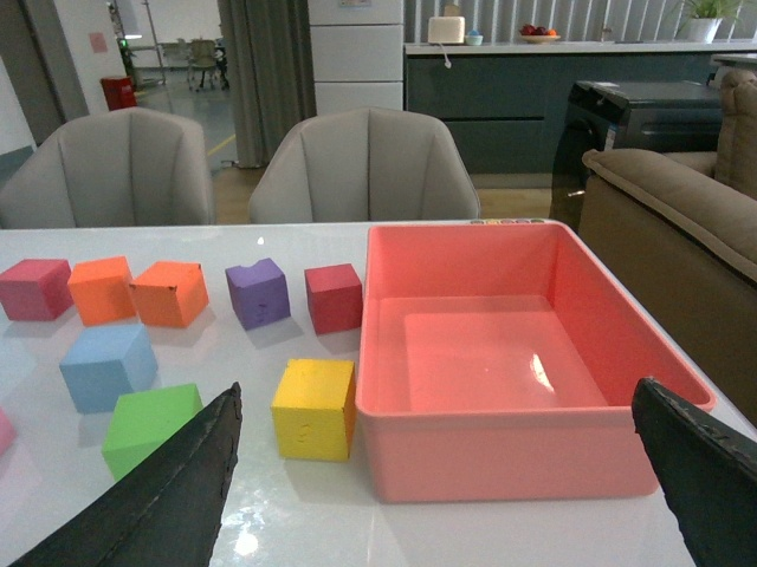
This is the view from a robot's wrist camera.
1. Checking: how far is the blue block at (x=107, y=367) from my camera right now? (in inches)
17.0 in
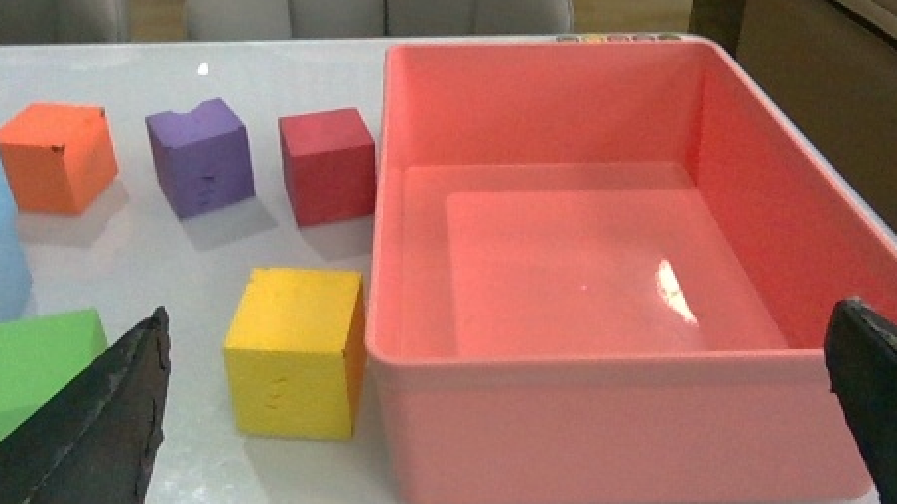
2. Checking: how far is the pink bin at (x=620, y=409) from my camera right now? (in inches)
12.7 in
